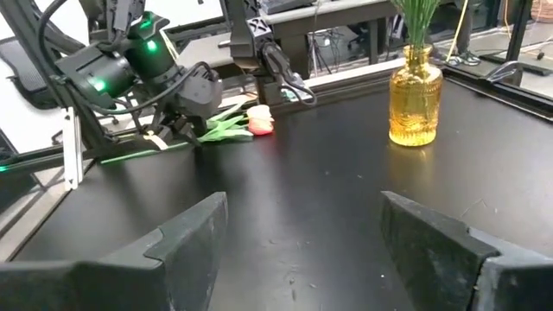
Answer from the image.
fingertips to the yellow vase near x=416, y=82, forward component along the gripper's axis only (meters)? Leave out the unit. 0.270
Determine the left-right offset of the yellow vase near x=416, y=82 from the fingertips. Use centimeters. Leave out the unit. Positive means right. 15.8
